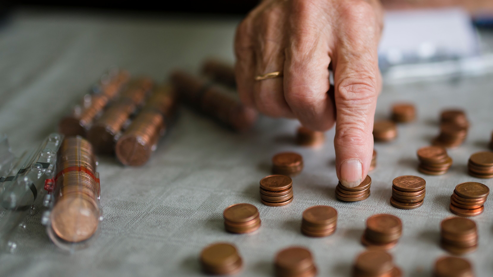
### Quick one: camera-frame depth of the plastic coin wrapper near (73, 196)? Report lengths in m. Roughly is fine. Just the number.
0.36

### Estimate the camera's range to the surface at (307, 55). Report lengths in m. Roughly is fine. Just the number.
0.42

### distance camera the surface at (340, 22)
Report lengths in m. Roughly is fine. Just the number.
0.43

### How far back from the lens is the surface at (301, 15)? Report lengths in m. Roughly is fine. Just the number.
0.43

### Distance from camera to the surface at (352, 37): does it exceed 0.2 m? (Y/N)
Y.

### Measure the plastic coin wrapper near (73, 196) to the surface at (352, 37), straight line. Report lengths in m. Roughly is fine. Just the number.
0.17

